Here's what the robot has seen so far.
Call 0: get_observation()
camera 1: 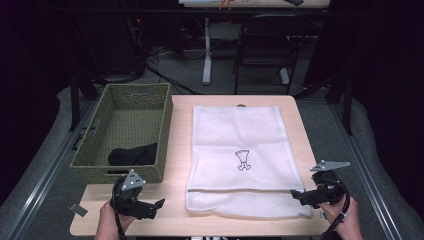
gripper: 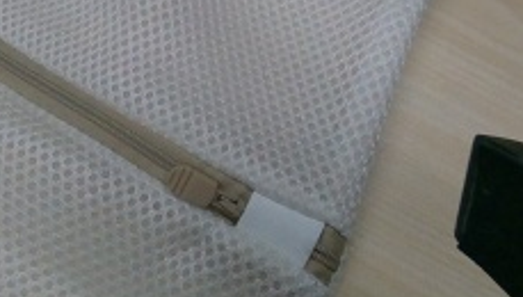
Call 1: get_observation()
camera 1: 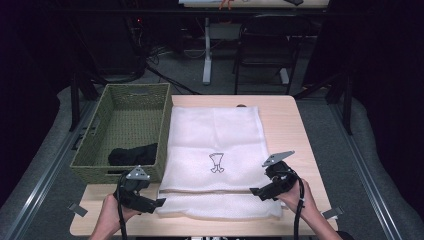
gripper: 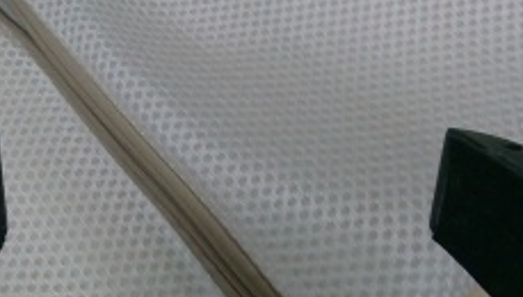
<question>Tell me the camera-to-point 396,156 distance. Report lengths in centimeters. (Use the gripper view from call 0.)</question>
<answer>Around 19.0 cm</answer>
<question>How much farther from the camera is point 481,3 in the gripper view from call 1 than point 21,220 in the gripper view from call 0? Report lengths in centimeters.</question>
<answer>3.1 cm</answer>
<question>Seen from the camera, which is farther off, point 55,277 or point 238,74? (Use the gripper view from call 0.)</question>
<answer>Point 238,74</answer>
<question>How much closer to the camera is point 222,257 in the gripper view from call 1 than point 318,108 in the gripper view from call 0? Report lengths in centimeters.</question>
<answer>2.9 cm</answer>
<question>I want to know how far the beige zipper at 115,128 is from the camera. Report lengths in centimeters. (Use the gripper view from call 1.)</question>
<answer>Around 16.8 cm</answer>
